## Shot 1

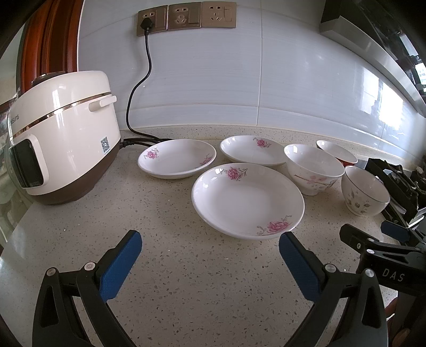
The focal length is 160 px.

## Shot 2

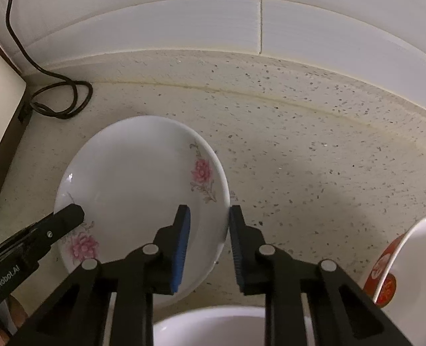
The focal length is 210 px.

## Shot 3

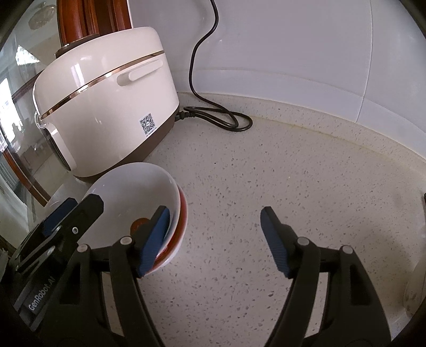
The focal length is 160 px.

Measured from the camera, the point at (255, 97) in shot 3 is twenty-nine centimetres away.
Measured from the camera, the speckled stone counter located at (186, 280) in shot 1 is thirteen centimetres away.
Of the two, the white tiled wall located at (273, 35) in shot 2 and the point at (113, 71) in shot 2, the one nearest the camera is the white tiled wall located at (273, 35) in shot 2.
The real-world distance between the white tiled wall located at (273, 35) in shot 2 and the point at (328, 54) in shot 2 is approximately four centimetres.
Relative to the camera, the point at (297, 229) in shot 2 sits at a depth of thirteen centimetres.
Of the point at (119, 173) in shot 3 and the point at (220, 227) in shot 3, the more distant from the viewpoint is the point at (220, 227) in shot 3.
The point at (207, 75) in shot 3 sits thirty centimetres from the camera.
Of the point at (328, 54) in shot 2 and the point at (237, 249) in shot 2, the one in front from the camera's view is the point at (237, 249) in shot 2.
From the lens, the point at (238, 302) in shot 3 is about eleven centimetres away.
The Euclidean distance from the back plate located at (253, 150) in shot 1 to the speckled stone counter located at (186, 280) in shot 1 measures thirty centimetres.
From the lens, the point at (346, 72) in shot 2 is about twelve centimetres away.
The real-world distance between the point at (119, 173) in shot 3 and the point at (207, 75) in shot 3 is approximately twenty-six centimetres.
